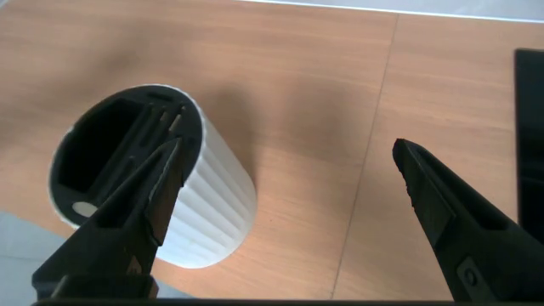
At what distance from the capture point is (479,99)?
18.32 inches

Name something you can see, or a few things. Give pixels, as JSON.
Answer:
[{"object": "holder", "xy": [200, 221]}]

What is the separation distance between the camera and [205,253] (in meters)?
0.364

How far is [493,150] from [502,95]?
4.35 inches

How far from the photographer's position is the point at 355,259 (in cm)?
38.5

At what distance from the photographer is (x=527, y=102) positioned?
436 mm

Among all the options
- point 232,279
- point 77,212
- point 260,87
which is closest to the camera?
point 77,212

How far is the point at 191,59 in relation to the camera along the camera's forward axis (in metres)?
0.641

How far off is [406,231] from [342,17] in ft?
1.486

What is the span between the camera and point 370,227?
400mm

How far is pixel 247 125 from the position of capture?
521 millimetres

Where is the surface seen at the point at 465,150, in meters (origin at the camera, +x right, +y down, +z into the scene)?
(0.301, -0.003, 0.429)

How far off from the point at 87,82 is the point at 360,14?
2.148 feet

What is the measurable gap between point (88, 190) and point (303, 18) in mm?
555

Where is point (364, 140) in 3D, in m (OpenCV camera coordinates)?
(0.155, -0.019, 0.466)

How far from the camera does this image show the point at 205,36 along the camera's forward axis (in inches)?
26.27

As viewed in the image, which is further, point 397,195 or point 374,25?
point 374,25

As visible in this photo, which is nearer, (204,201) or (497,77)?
(204,201)
